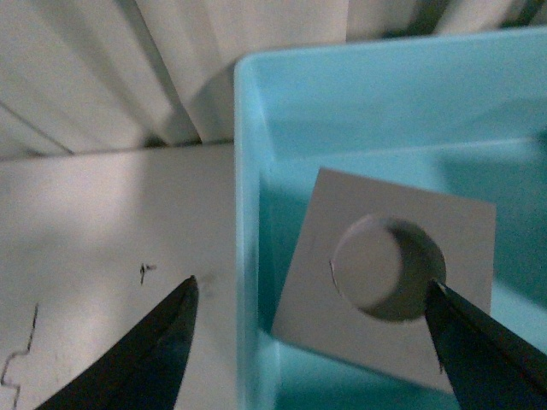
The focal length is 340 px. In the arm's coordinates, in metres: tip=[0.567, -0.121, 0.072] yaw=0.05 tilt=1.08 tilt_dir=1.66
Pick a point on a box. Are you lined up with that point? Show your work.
Box: at (439, 114)
Going straight down, the gripper lands at: (298, 324)
Gap right in the picture ≈ 0.107 m
Gap up in the picture ≈ 0.154 m
Picture right, in the arm's axes = (cos(yaw), sin(yaw)) = (cos(0.05), sin(0.05)) = (0.999, 0.050)
Picture up, in the arm's axes = (-sin(yaw), cos(yaw)) = (-0.050, 0.999)
Move = gap right * picture right + gap up * picture up = 0.107 * (0.999, 0.050) + 0.154 * (-0.050, 0.999) = (0.099, 0.159) m
Target = tip + move = (0.567, -0.121) + (0.099, 0.159) = (0.666, 0.038) m
Length of the move = sqrt(0.099^2 + 0.159^2) = 0.187 m
Lined up (within 0.02 m)? 0.187 >= 0.02, so no
